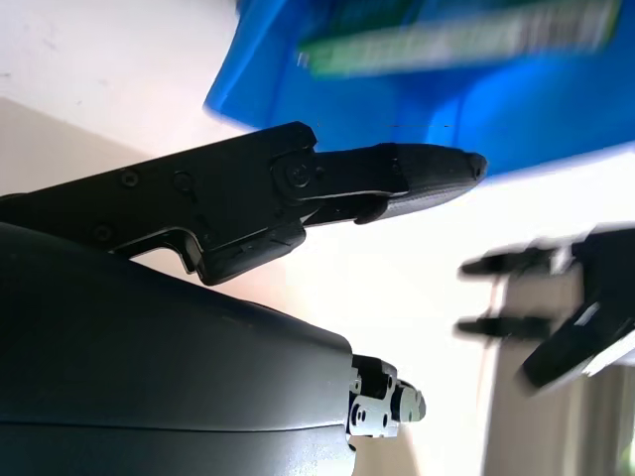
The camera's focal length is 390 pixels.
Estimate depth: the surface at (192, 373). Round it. 0.06 meters
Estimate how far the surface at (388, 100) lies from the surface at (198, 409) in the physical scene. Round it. 0.25 meters
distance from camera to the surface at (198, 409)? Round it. 0.06 meters
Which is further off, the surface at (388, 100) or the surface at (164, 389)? the surface at (388, 100)
